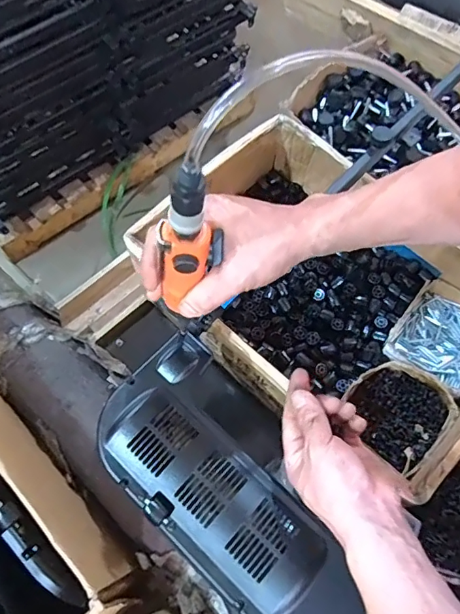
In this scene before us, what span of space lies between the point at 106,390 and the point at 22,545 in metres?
0.18

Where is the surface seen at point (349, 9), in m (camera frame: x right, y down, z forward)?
(0.234, -0.577, 0.926)

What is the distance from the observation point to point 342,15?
0.94 m

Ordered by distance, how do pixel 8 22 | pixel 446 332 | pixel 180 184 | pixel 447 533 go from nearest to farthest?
pixel 180 184, pixel 447 533, pixel 446 332, pixel 8 22

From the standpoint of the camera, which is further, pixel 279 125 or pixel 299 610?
pixel 279 125

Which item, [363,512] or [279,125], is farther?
[279,125]

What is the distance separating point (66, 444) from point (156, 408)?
129mm

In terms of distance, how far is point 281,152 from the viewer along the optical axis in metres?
0.83

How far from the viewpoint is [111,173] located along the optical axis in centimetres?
165.9

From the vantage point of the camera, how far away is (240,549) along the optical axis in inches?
18.24

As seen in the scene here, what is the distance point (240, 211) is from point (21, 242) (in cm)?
138.7

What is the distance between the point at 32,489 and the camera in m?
0.47

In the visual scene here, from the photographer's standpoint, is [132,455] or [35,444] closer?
[132,455]

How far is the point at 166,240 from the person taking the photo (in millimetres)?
363

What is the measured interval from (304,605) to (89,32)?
4.608ft

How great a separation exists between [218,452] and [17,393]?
260 millimetres

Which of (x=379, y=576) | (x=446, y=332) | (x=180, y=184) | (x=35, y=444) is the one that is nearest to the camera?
(x=180, y=184)

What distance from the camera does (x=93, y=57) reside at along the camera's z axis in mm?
1418

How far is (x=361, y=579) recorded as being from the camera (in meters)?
0.37

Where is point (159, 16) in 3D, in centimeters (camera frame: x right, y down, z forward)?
(-26.6, -111.9, 188.4)

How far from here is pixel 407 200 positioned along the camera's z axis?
38.2cm

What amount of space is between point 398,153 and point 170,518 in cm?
74.0

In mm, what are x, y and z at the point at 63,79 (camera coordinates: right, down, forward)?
(-491, -677, 1470)
